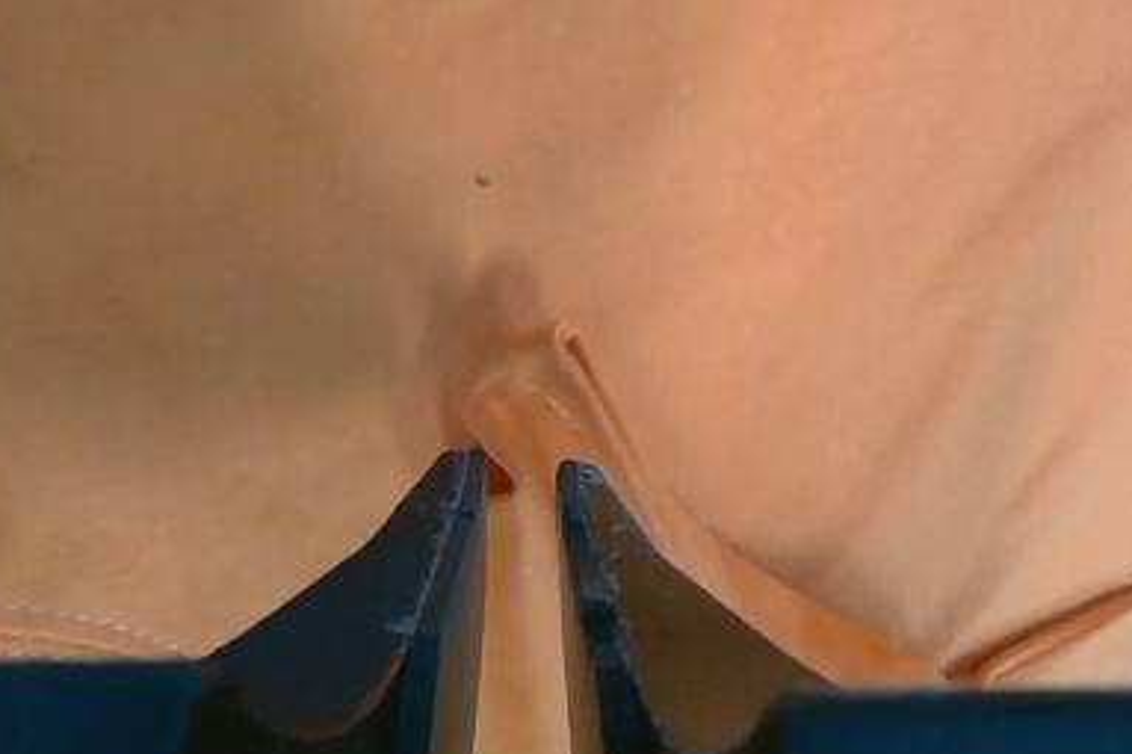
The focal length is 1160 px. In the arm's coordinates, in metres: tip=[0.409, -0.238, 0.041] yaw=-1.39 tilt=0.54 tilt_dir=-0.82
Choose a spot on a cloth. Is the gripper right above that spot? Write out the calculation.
Cloth: at (155, 36)
Spot straight below the gripper: (440, 376)
Error right in the picture ≈ -0.033 m
Error up in the picture ≈ 0.056 m
Picture right, in the arm's axes = (cos(yaw), sin(yaw)) = (cos(-1.39), sin(-1.39)) = (0.180, -0.984)
Picture up, in the arm's axes = (-sin(yaw), cos(yaw)) = (0.984, 0.180)
Move = error right × picture right + error up × picture up = -0.033 × (0.180, -0.984) + 0.056 × (0.984, 0.180) = (0.049, 0.043) m
Target = tip + move = (0.409, -0.238) + (0.049, 0.043) = (0.458, -0.195) m
Length of the move = √(0.049² + 0.043²) = 0.065 m
Lined up (within 0.02 m)? 0.065 ≥ 0.02, so no
